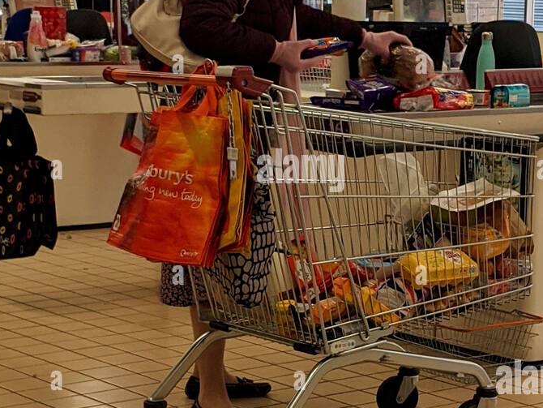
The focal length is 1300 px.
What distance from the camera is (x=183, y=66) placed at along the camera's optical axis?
12.5 feet

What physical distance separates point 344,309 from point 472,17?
10.8 metres

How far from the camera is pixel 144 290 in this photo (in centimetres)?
645

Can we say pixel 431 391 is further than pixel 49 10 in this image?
No

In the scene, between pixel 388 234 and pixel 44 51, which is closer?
pixel 388 234

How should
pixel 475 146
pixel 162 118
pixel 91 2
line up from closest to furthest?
pixel 162 118, pixel 475 146, pixel 91 2

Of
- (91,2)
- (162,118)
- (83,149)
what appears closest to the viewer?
(162,118)

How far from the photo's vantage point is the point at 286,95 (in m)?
3.81

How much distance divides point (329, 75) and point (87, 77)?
1.68 metres

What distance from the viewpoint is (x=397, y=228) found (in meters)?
3.85

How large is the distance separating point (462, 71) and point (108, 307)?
1.97 metres

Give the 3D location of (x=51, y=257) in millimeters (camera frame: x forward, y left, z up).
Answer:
(7247, 1222, -297)

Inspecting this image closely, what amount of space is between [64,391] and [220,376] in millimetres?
769

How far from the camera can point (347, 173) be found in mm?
3729

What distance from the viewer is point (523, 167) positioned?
435 cm

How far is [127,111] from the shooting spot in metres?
6.44

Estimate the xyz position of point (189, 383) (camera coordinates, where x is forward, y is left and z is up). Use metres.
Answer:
(4.59, 0.29, -0.63)

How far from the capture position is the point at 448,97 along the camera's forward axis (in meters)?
4.66

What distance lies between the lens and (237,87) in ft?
11.1

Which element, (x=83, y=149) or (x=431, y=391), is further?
(x=83, y=149)

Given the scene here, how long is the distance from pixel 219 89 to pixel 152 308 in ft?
8.90

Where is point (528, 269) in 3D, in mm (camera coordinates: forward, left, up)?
(4018, -799, -204)

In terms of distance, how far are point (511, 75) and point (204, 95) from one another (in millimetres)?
1889
